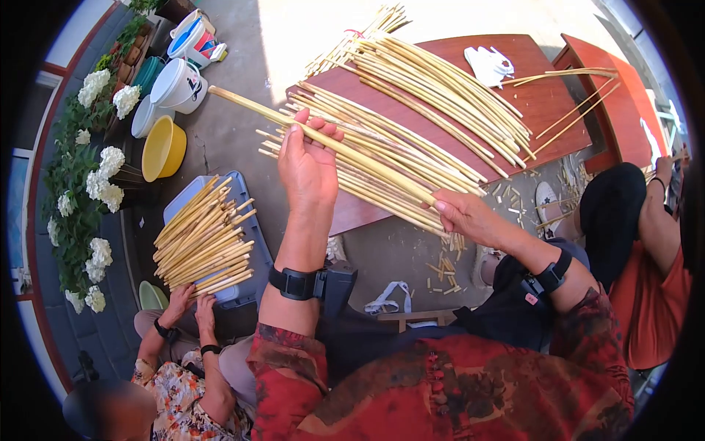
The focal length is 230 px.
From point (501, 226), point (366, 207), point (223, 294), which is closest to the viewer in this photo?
point (501, 226)

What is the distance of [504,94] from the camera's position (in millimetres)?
445

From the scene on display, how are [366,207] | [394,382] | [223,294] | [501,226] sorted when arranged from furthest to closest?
[223,294]
[366,207]
[501,226]
[394,382]

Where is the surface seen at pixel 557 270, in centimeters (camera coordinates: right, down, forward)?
(27.7, 7.1, 20.6)

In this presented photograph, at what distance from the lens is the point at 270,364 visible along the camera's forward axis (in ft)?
0.709

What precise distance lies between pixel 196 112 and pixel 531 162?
1.438 metres

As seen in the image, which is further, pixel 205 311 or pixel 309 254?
pixel 205 311

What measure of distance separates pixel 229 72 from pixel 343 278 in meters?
1.190

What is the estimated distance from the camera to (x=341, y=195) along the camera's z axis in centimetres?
53.5

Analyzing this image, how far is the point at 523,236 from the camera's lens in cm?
23.7

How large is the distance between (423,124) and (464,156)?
0.411 feet

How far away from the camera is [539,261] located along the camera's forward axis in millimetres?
222

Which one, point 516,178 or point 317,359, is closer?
point 317,359

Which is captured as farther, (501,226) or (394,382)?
(501,226)

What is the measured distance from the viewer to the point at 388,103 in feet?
1.682

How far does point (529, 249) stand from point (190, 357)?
0.943 m

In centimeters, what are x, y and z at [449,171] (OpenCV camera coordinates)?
(21.6, -10.6, 46.7)

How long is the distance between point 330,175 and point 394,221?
0.466 metres

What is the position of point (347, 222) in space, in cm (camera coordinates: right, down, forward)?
(-1.3, 0.9, 54.2)

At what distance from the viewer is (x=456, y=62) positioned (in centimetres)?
47.2

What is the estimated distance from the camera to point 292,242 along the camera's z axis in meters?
0.254

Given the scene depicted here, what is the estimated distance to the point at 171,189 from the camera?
956mm

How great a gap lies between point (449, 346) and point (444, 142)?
0.432 meters
